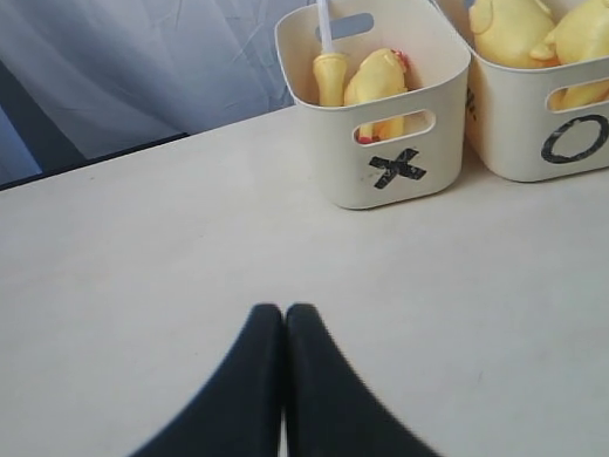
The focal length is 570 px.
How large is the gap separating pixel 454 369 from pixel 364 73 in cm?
35.7

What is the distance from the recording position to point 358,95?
25.83 inches

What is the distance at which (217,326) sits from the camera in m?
0.557

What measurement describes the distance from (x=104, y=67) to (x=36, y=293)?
459mm

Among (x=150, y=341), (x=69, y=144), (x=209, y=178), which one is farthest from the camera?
(x=69, y=144)

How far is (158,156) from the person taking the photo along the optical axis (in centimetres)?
78.4

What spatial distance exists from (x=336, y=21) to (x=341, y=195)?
0.257 meters

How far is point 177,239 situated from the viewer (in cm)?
65.6

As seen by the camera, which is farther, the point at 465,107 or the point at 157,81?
the point at 157,81

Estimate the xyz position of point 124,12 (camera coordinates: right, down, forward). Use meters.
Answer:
(-0.269, -0.323, 0.837)

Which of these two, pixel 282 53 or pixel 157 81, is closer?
pixel 282 53

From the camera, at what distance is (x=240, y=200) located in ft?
2.248

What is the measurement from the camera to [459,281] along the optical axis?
21.54 inches

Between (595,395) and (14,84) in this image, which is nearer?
(595,395)

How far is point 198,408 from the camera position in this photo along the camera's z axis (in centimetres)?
7.9

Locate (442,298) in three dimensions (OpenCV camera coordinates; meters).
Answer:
(0.125, 0.063, 0.538)

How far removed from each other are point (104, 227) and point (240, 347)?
0.639m

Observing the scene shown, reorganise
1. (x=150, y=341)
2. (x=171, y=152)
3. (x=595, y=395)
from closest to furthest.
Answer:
(x=595, y=395) < (x=150, y=341) < (x=171, y=152)

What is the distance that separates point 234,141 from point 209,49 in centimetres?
20.3

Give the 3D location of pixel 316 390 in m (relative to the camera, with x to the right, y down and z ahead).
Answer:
(0.002, 0.023, 0.085)

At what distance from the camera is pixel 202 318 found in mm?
568

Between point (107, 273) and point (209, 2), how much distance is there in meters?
0.435

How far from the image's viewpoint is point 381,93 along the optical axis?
651mm
